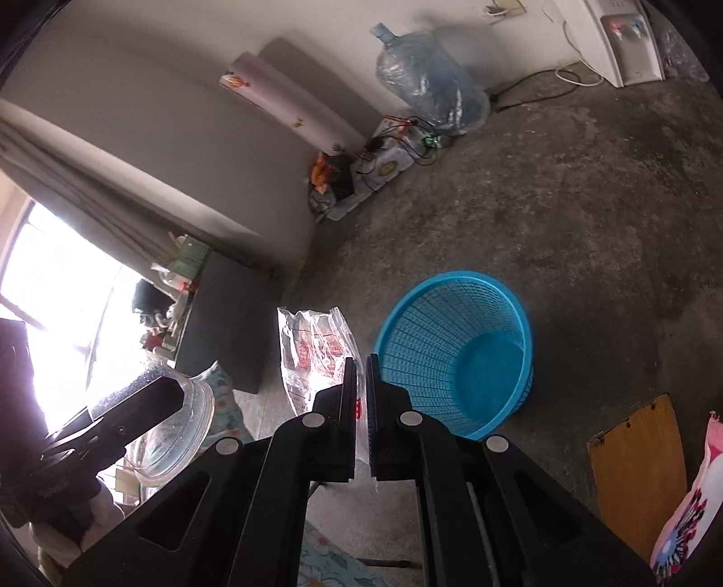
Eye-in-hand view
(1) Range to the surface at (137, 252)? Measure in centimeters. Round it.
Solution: 108 centimeters
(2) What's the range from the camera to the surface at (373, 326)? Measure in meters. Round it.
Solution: 0.79 meters
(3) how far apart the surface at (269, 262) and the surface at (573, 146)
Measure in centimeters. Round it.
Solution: 136 centimeters
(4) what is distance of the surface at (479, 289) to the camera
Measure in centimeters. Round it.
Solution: 38 centimeters
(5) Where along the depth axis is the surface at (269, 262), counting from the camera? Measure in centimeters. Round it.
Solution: 137 centimeters
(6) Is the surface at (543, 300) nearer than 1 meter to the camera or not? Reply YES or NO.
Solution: YES
